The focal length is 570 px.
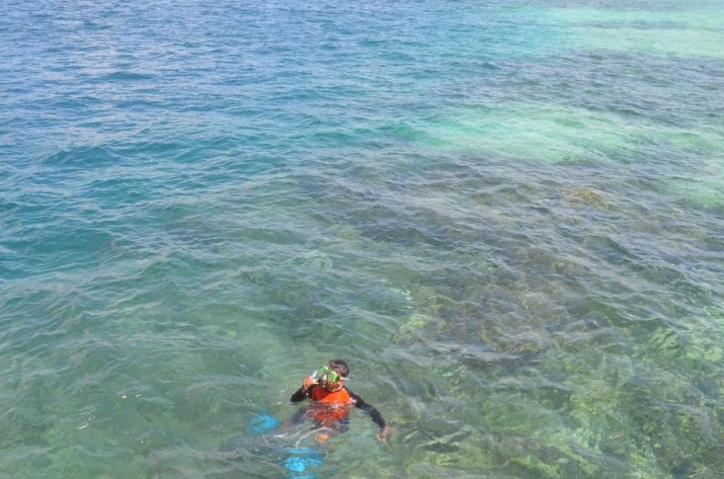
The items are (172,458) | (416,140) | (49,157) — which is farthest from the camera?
(416,140)

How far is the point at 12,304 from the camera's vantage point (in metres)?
14.5

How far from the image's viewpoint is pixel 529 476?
441 inches

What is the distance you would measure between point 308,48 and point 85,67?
18790 millimetres

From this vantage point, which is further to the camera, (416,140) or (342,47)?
(342,47)

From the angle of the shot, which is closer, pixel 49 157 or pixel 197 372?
pixel 197 372

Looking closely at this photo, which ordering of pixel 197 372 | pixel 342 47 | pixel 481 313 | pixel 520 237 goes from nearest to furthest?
pixel 197 372 < pixel 481 313 < pixel 520 237 < pixel 342 47

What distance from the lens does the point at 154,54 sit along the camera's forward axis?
1725 inches

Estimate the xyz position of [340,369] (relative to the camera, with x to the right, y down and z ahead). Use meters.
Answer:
(-0.45, 2.60, 11.71)

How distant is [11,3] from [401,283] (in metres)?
73.6

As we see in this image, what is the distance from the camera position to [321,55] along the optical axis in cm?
4661

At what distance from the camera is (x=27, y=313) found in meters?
14.3

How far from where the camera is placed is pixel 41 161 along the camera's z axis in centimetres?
2292

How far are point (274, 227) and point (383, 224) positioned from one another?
370 cm

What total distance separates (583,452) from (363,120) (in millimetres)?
22115

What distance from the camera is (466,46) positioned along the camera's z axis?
53.9 m

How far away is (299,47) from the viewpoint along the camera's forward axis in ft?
161

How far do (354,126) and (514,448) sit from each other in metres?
20.8

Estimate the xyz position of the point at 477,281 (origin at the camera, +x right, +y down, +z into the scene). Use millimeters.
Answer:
(3269, 1169, 16916)

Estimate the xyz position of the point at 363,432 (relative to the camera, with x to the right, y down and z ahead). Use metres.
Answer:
(0.00, 3.92, 11.95)

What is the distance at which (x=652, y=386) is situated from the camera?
13.6m

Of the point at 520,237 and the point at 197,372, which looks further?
the point at 520,237

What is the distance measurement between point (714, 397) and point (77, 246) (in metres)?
17.3
